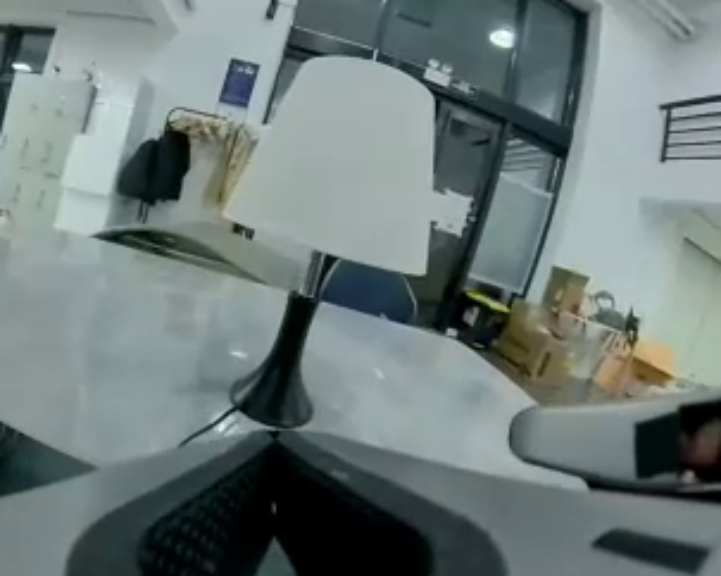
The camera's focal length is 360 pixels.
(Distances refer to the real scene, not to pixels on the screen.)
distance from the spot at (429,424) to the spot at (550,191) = 466 cm.
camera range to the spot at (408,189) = 32 cm.
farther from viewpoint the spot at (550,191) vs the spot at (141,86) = The spot at (550,191).
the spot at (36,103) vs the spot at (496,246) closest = The spot at (36,103).
